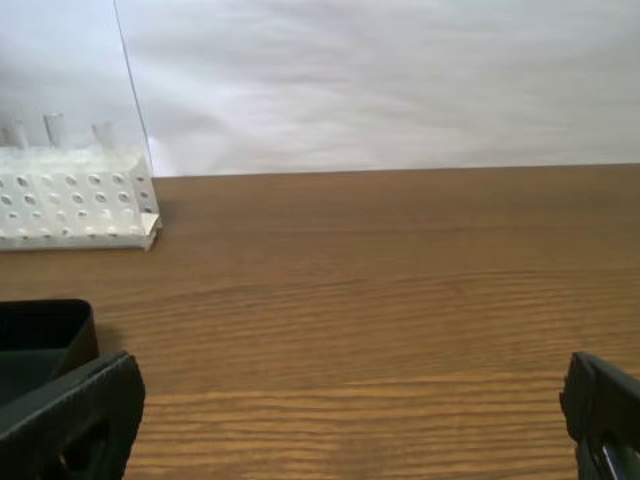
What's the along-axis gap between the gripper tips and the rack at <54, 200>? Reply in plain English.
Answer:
The rack at <54, 200> is 28.7 cm ahead.
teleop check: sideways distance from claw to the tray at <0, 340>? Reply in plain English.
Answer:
Probably 28.1 cm to the left.
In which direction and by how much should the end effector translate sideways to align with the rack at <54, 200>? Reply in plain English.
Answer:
Maybe 31.0 cm to the left.
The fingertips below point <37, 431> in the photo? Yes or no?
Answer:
No.
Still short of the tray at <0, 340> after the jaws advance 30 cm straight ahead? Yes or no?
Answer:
No
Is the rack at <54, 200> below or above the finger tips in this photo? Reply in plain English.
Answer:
The rack at <54, 200> appears above the finger tips in the photo.
